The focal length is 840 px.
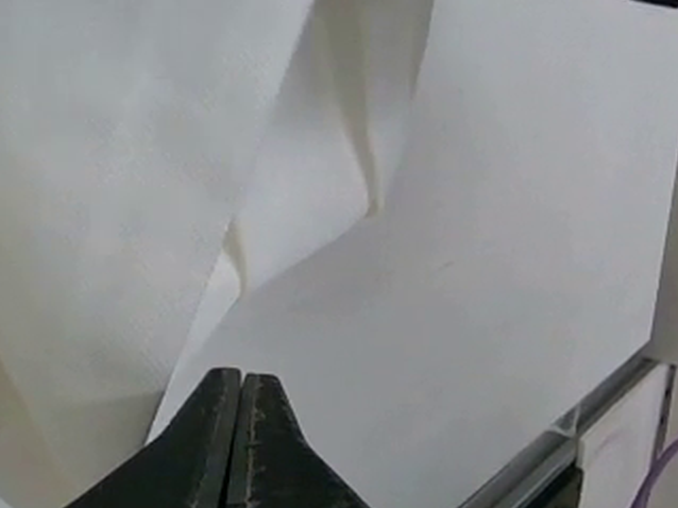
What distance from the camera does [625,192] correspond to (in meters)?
0.586

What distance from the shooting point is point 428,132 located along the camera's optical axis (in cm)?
36.1

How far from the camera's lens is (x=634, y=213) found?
61.0cm

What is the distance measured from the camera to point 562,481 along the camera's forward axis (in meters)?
0.611

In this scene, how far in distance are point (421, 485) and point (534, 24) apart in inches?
9.35

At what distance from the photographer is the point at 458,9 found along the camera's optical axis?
14.11 inches

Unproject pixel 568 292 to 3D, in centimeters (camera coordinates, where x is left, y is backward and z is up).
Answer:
(-14.4, -53.9, -2.5)

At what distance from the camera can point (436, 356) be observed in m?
0.414

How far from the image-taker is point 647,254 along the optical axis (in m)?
0.657

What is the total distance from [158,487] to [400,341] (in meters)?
0.296

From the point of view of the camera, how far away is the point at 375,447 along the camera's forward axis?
0.383 m

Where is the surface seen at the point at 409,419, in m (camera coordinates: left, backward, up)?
(-0.034, -0.405, -0.081)

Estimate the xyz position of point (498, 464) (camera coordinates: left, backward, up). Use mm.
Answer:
(-97, -511, -128)

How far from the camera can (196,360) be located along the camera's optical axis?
10.76 inches

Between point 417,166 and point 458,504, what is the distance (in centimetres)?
21.7

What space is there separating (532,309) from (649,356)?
0.314 m

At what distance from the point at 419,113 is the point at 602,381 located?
0.369 m

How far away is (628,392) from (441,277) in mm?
372
